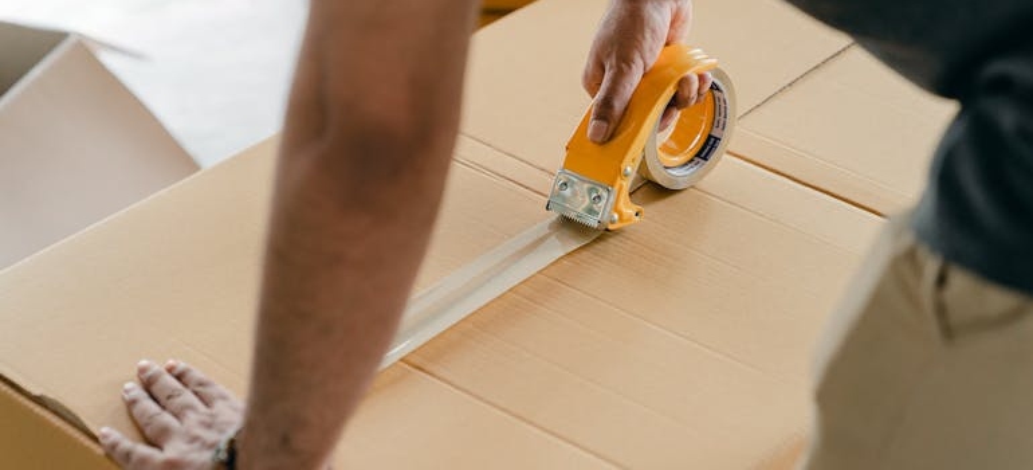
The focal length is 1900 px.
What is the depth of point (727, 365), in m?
1.31
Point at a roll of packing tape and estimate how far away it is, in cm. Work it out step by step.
Location: (692, 138)
Edge pixels: (656, 183), (733, 89)
Apparent size = sqrt((733 - 656)**2 + (183 - 89)**2) = 122 px
Actual size ~ 9.5 cm
Distance from the camera = focal length * actual size / apparent size = 1900 * 9.5 / 122 = 148.0 cm
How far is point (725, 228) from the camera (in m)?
1.44
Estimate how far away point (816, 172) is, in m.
1.51
